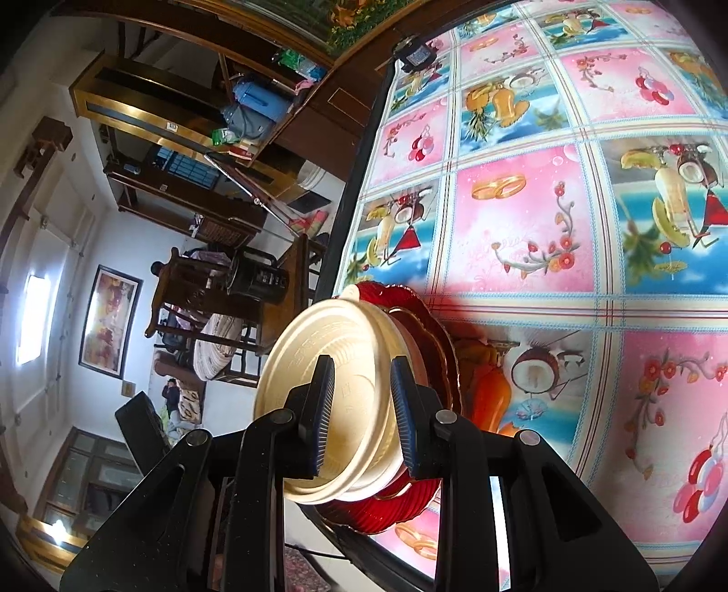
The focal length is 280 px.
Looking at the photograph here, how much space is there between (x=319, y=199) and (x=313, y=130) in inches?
30.10

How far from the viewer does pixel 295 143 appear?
1.412 metres

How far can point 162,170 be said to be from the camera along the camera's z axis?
8.665 feet

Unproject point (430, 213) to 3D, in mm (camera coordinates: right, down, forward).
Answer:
(67, -80, 254)

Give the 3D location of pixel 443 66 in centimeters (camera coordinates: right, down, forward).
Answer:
(12.8, -35.6, 30.9)

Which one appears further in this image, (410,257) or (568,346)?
(410,257)

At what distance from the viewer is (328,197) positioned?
1.923 m

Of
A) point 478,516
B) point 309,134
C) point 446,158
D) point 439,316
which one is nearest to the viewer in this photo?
point 478,516

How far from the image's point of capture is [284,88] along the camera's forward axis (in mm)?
1154

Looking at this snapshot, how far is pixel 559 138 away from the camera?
15.9cm

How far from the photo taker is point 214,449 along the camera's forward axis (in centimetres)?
6.8

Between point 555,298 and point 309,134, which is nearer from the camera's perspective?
point 555,298

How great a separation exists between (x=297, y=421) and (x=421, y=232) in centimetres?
21.8

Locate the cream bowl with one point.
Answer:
(355, 400)

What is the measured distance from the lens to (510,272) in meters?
0.178

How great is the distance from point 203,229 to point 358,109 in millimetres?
3267

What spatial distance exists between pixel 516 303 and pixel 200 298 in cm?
120.0

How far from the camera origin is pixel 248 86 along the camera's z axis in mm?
1106
